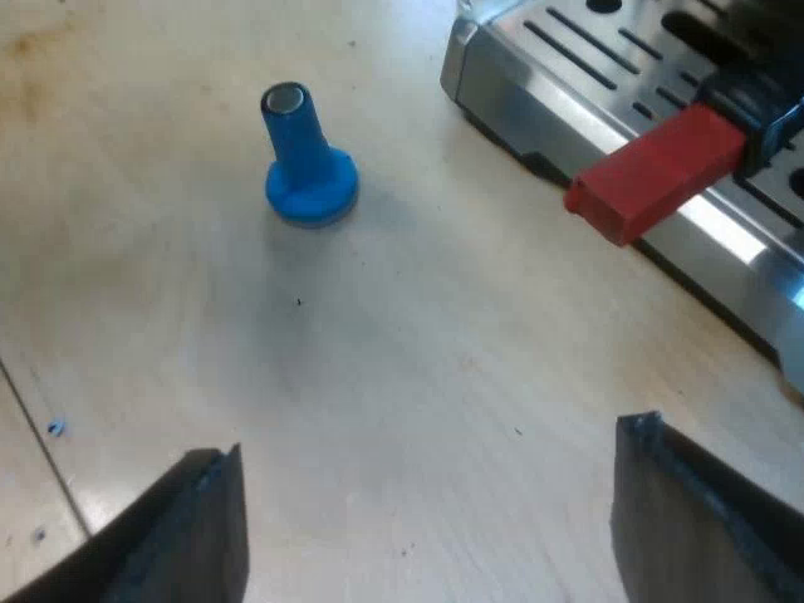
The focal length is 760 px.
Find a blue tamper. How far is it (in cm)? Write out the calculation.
Pixel: (310, 185)
Edge pixels: (307, 89), (313, 226)
Size in pixels = sqrt((313 - 307)**2 + (226 - 89)**2) = 137 px
Physical size ~ 7.4 cm
Depth = focal length * physical size / size in pixels = 760 * 7.4 / 137 = 41.1 cm
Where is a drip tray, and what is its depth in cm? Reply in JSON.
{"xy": [562, 81], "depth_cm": 37.9}
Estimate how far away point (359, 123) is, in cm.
45.4
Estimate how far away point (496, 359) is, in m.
0.368
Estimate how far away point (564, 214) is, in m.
0.408
